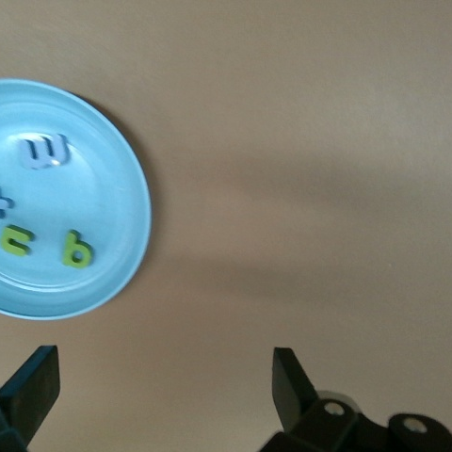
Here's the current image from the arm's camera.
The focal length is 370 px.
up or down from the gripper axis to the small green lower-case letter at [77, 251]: Up.
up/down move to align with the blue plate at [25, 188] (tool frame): Up by 84 mm.
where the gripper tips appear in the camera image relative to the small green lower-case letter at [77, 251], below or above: Below.
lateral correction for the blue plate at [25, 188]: Left by 128 mm.
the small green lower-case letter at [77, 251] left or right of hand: Left.
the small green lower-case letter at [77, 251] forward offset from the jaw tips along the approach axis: 163 mm.
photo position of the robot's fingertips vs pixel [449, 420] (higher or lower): Higher.
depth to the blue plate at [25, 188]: 309 mm.
